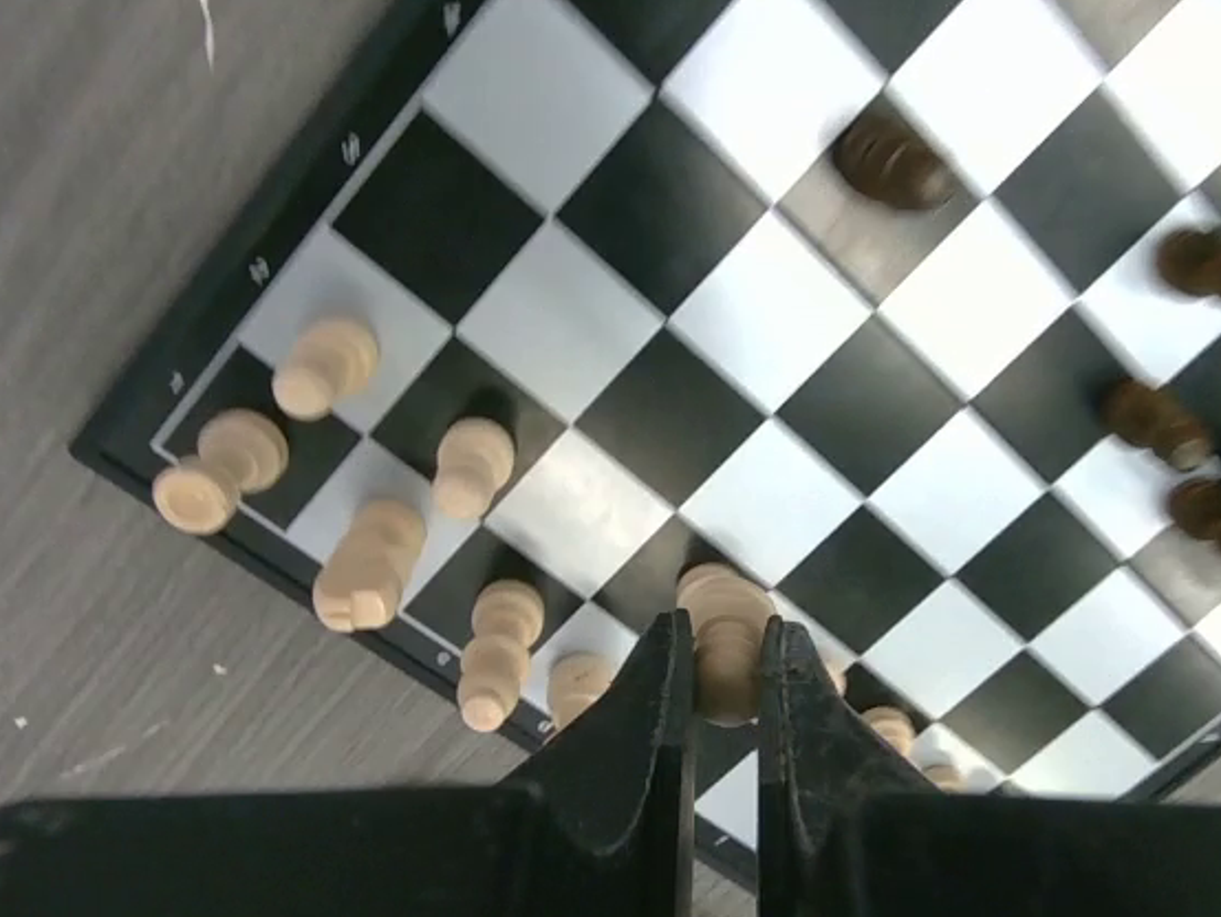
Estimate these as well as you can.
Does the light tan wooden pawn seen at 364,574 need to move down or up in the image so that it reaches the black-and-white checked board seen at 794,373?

Up.

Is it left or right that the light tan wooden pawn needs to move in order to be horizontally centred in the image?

Right.

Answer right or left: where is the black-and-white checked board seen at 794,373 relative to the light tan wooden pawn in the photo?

Right.

